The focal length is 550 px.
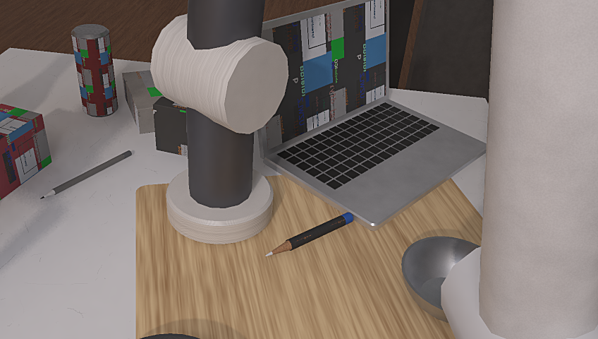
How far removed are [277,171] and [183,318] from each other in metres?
0.28

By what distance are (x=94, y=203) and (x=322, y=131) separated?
354 mm

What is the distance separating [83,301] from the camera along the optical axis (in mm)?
557

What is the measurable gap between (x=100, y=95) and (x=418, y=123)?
505 mm

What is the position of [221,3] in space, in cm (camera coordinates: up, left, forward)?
(15.6, 7.2, 51.6)

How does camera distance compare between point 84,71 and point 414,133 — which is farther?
point 414,133

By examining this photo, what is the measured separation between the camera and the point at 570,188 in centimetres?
24.9

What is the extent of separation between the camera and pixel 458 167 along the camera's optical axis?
80.4 cm

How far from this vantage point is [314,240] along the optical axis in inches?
26.08

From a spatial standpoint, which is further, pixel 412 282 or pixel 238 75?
pixel 412 282

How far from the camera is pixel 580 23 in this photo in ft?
0.68

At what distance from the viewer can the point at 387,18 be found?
90.8 cm

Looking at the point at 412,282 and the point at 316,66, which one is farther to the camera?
the point at 316,66

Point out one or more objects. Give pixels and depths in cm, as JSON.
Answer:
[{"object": "can", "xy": [95, 69], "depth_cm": 81.4}, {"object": "laptop", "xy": [354, 117], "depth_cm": 90.1}, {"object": "pen", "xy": [87, 174], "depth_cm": 72.5}, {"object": "marker", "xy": [313, 234], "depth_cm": 65.4}]

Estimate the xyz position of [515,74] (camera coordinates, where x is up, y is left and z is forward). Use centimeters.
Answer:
(4.1, -9.3, 23.5)

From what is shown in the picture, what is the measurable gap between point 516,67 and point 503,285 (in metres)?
0.13

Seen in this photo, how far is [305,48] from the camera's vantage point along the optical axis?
785mm

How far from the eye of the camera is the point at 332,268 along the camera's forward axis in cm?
62.5
